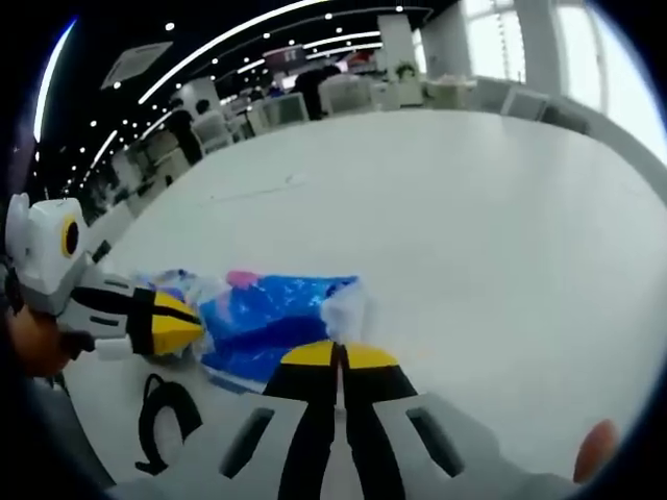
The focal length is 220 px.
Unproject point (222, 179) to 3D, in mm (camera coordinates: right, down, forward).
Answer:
(-315, -183, 529)

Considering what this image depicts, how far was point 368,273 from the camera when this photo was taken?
20.1cm

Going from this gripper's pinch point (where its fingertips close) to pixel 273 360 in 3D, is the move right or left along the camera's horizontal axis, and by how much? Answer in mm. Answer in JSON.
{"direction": "left", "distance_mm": 57}

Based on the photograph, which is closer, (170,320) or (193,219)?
(170,320)

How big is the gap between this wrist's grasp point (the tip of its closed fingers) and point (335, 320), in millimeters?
18

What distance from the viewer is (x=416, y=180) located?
305 millimetres

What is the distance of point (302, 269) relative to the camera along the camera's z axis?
0.22 m

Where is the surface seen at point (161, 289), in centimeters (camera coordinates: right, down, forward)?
(-25.6, 6.1, 24.2)

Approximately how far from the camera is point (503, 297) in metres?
0.15

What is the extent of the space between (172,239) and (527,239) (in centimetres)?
57.0

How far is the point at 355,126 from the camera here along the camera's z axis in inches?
24.54

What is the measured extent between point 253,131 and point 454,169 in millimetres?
3730

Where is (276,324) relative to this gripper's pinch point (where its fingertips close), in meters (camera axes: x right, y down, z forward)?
(-0.053, -0.002, 0.013)

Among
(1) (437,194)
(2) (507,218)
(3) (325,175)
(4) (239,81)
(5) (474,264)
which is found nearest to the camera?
(5) (474,264)

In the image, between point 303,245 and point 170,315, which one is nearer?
point 170,315

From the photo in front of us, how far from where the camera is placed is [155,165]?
11.541 ft

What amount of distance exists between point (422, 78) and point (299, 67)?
1.70 meters

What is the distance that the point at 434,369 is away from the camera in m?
0.12

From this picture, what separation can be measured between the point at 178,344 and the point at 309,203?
24.7 centimetres

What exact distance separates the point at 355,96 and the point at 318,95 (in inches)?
14.75

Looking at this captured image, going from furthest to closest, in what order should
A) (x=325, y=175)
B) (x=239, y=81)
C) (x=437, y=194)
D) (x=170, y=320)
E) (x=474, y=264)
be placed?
(x=239, y=81) > (x=325, y=175) > (x=437, y=194) > (x=474, y=264) > (x=170, y=320)

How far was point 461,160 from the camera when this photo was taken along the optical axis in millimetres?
332

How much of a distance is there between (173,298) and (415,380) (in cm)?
20.3

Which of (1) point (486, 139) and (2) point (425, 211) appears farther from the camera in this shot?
(1) point (486, 139)

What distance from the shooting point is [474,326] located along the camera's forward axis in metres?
0.14

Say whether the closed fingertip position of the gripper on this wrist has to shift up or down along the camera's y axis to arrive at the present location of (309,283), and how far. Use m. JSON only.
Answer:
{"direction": "up", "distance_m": 0.026}

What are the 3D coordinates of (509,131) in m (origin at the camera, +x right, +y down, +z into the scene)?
(0.514, -0.345, 0.448)
